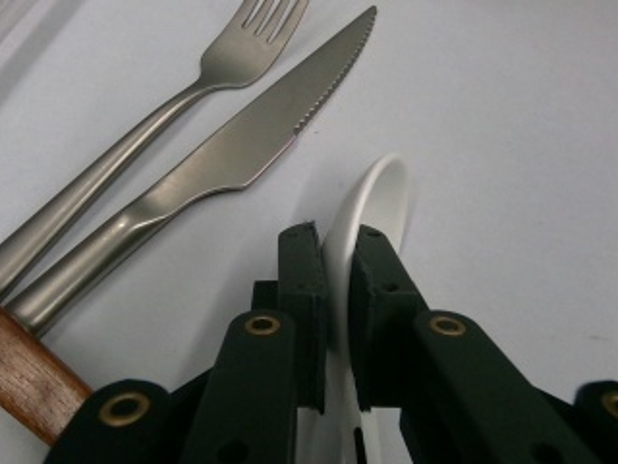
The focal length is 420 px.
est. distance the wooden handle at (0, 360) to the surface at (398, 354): 89 millimetres
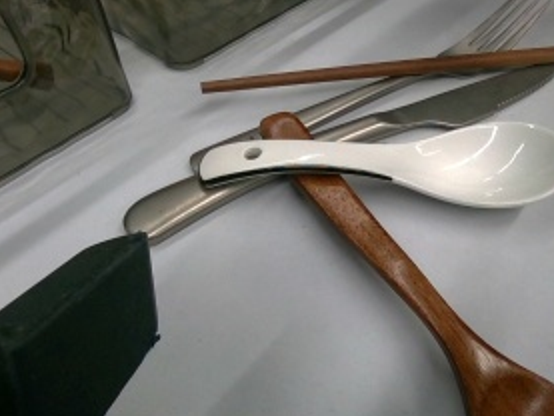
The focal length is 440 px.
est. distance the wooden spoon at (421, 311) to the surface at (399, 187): 60 millimetres
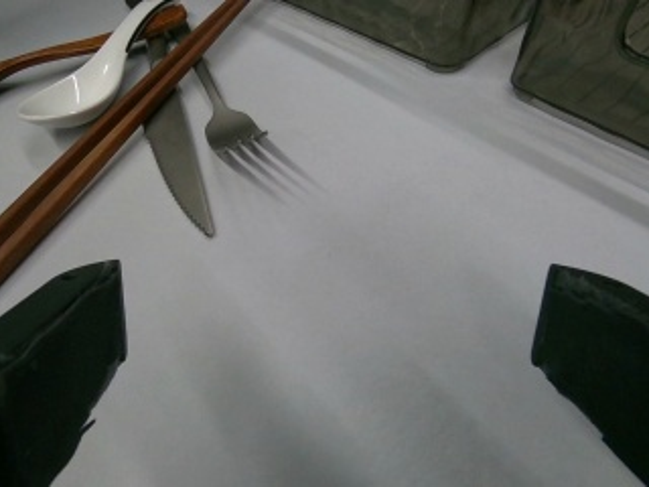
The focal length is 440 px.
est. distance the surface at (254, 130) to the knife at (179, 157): 36 millimetres
